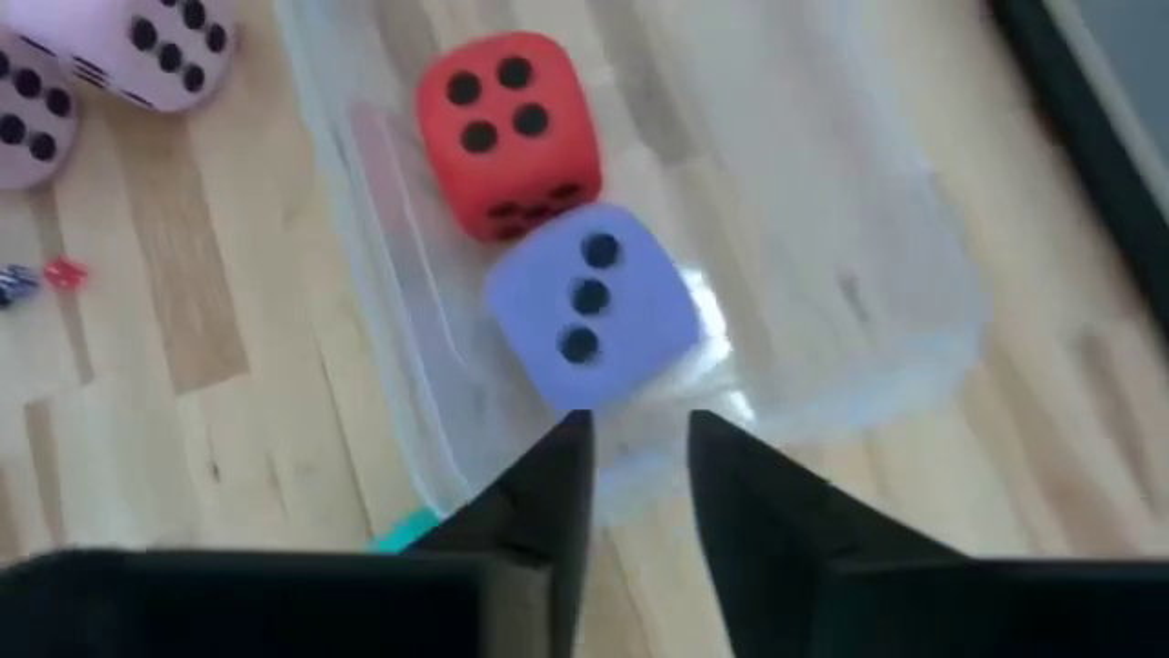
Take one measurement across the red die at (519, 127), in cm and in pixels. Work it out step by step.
Physical span ≈ 7.8 cm
Endpoints: (432, 164), (587, 100)
Span in pixels = √((587 - 432)² + (164 - 100)²) = 168 px
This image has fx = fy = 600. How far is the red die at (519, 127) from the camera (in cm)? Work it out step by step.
Depth = focal length × physical span / span in pixels = 600 × 7.8 / 168 = 27.9 cm
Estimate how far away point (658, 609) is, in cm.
31.7
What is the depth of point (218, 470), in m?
0.336
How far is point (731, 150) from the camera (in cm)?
35.6
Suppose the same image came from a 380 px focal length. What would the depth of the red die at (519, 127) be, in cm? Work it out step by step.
Depth = focal length × physical span / span in pixels = 380 × 7.8 / 168 = 17.6 cm
